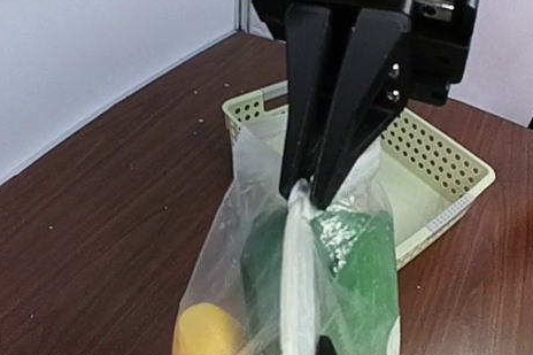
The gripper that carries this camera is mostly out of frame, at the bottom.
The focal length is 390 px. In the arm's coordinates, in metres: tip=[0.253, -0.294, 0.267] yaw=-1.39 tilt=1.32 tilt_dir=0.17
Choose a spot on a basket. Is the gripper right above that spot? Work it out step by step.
Basket: pixel (432, 179)
Spot straight below the gripper: (310, 352)
Gap right in the image ≈ 0.181 m
Gap up in the image ≈ 0.334 m
Image right, in the arm's axes = (cos(yaw), sin(yaw)) = (cos(-1.39), sin(-1.39)) = (0.180, -0.984)
Image up, in the arm's axes = (-sin(yaw), cos(yaw)) = (0.984, 0.180)
Move = gap right * image right + gap up * image up = 0.181 * (0.180, -0.984) + 0.334 * (0.984, 0.180) = (0.361, -0.118) m
Target = tip + move = (0.253, -0.294) + (0.361, -0.118) = (0.614, -0.412) m
Length of the move = sqrt(0.361^2 + (-0.118)^2) = 0.380 m
Lined up (within 0.02 m)? 0.380 >= 0.02, so no
